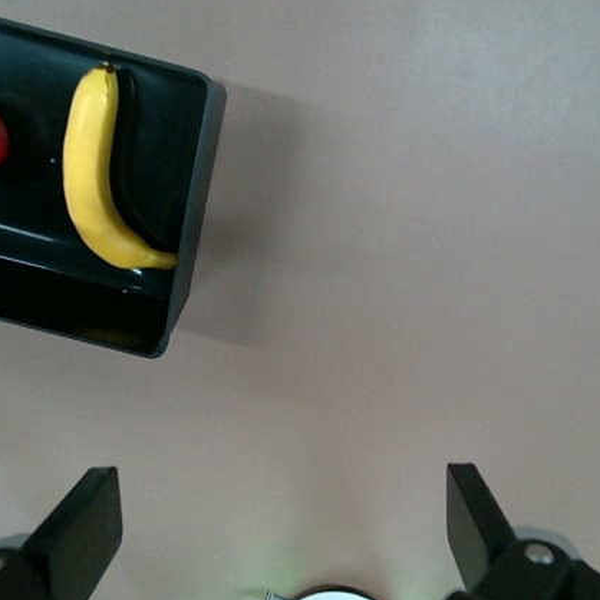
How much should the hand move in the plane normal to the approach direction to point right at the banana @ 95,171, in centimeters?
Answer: 18.6 centimeters left, 11.2 centimeters up
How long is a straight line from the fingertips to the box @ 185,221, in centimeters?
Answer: 30.5 centimeters
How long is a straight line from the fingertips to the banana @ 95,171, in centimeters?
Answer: 40.8 centimeters
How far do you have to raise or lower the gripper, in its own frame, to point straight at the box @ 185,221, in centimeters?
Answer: 6.8 centimeters up
